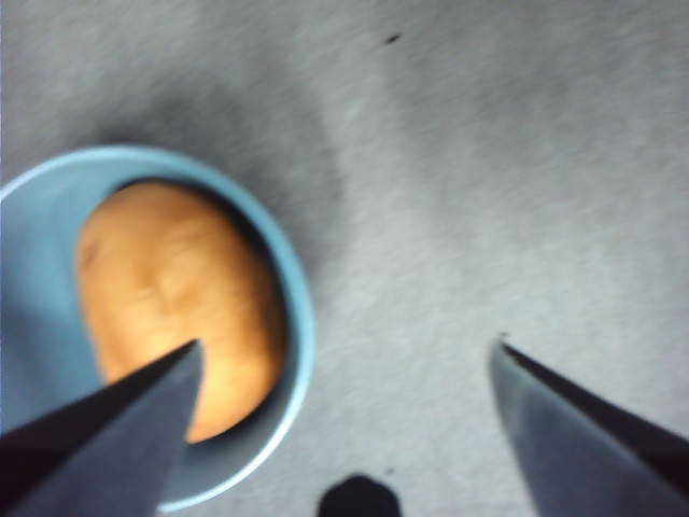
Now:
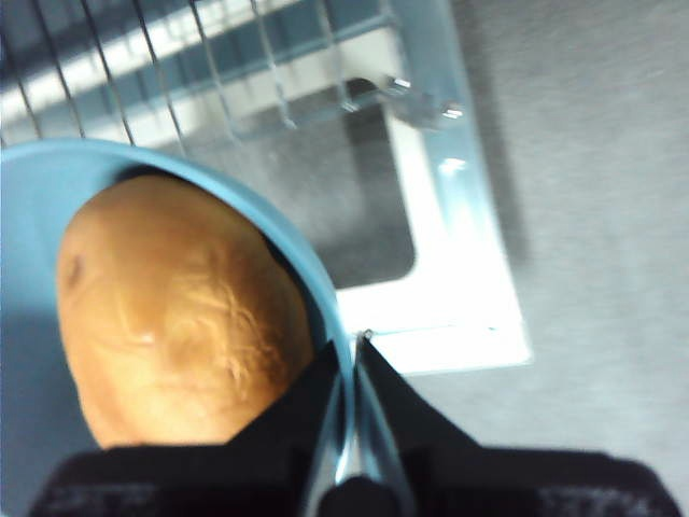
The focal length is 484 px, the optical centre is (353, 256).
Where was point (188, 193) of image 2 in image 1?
moved
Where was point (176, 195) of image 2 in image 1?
moved
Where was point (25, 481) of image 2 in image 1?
out of view
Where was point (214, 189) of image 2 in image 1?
moved
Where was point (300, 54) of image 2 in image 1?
out of view
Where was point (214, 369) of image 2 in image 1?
moved
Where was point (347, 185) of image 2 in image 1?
out of view
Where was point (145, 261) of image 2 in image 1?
moved
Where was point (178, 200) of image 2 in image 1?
moved
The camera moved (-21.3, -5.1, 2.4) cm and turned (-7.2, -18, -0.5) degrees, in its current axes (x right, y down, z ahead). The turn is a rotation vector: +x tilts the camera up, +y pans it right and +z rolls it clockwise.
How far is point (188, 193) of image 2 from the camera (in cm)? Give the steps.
In image 1: it moved, so can't triangulate
Depth ≈ 12.6 cm
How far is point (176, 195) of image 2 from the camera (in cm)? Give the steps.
In image 1: it moved, so can't triangulate
Depth ≈ 12.5 cm
